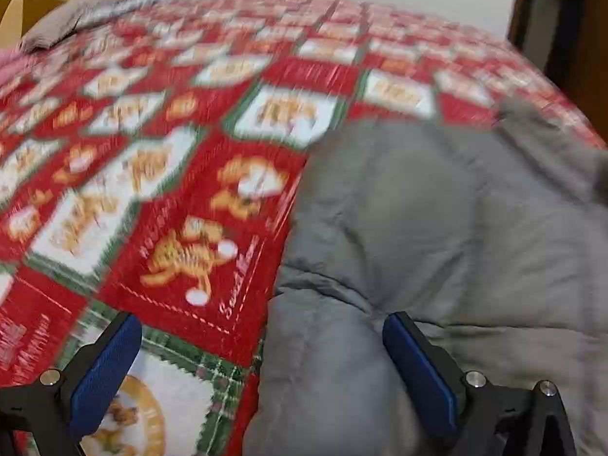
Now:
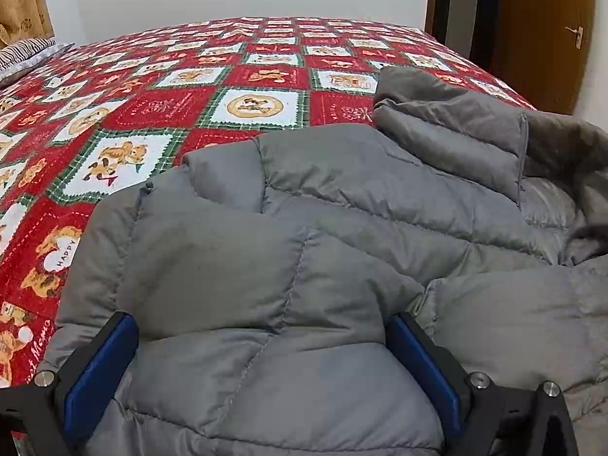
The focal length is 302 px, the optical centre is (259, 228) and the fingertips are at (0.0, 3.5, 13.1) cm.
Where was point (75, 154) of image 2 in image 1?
[239, 96]
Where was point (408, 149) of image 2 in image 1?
[523, 157]
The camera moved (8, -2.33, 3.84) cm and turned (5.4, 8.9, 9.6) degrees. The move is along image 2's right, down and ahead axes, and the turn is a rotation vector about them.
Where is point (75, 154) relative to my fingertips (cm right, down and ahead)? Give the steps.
Match in image 1: (239, 96)
Lens distortion: too large to triangulate
Depth ≈ 21.7 cm
Right of the camera ≈ -15.6 cm
Down from the camera ≈ -6.3 cm
Offset = (right, down, depth) - fingertips = (-15.6, -6.3, 21.7) - (0.0, 3.5, 13.1) = (-15.6, -9.8, 8.6) cm
Between the fingers? no
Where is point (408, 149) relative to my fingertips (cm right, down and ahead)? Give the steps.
Match in image 1: (523, 157)
Lens distortion: too large to triangulate
Depth ≈ 16.8 cm
Right of the camera ≈ 9.4 cm
Down from the camera ≈ -4.9 cm
Offset = (right, down, depth) - fingertips = (9.4, -4.9, 16.8) - (0.0, 3.5, 13.1) = (9.4, -8.4, 3.7) cm
Between the fingers? no
